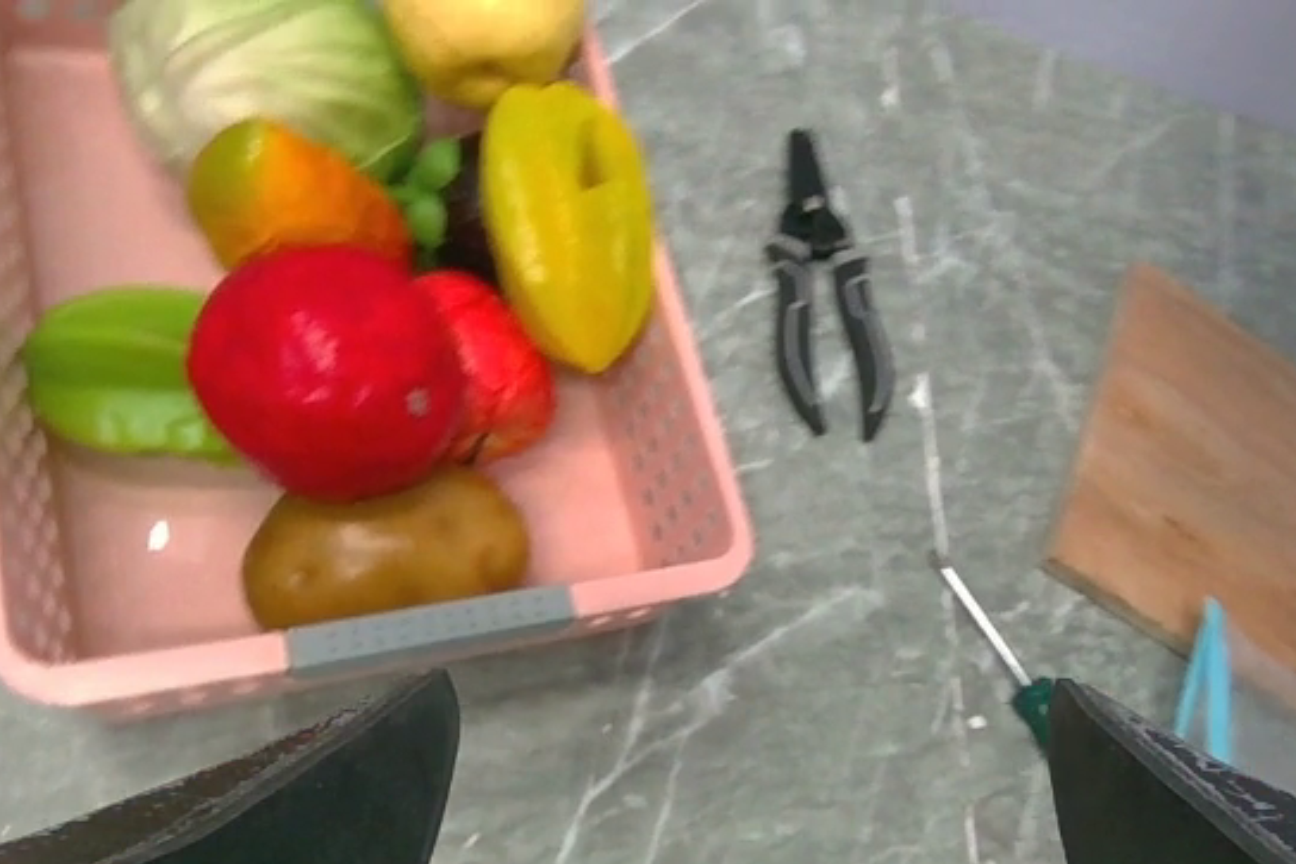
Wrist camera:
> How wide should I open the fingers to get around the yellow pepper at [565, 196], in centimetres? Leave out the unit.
5.5
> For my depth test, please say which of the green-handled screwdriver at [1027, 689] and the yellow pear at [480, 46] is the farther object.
green-handled screwdriver
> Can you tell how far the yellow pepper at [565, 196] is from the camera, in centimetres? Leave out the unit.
33.9
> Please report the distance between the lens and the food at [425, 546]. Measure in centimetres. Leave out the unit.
32.6
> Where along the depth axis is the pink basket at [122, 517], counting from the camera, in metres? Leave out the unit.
0.341
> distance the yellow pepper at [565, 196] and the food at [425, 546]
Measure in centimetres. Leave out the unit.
12.4
